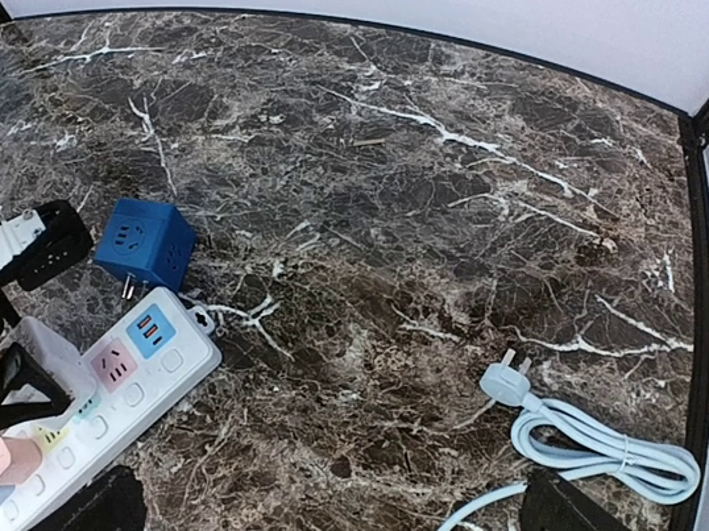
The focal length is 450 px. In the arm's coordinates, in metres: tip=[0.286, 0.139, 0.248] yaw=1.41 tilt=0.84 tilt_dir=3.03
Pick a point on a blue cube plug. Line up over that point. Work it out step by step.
Blue cube plug: pixel (148, 243)
Spot straight below the gripper: (353, 466)
Error right in the image ≈ -0.154 m
Error up in the image ≈ 0.160 m
Image right, in the arm's axes = (cos(yaw), sin(yaw)) = (cos(1.41), sin(1.41)) = (0.160, 0.987)
Image up, in the arm's axes = (-sin(yaw), cos(yaw)) = (-0.987, 0.160)
Move = error right * image right + error up * image up = -0.154 * (0.160, 0.987) + 0.160 * (-0.987, 0.160) = (-0.183, -0.126) m
New position = tip + move = (0.286, 0.139) + (-0.183, -0.126) = (0.103, 0.013) m
Length of the move = sqrt((-0.183)^2 + (-0.126)^2) = 0.222 m
Lined up to begin with (within 0.02 m)? 0.222 >= 0.02, so no
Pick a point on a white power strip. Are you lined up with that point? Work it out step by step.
White power strip: pixel (156, 355)
Spot straight below the gripper: (353, 466)
Error right in the image ≈ -0.149 m
Error up in the image ≈ 0.079 m
Image right, in the arm's axes = (cos(yaw), sin(yaw)) = (cos(1.41), sin(1.41)) = (0.160, 0.987)
Image up, in the arm's axes = (-sin(yaw), cos(yaw)) = (-0.987, 0.160)
Move = error right * image right + error up * image up = -0.149 * (0.160, 0.987) + 0.079 * (-0.987, 0.160) = (-0.102, -0.134) m
New position = tip + move = (0.286, 0.139) + (-0.102, -0.134) = (0.184, 0.005) m
Length of the move = sqrt((-0.102)^2 + (-0.134)^2) = 0.168 m
Lined up (within 0.02 m)? 0.168 >= 0.02, so no
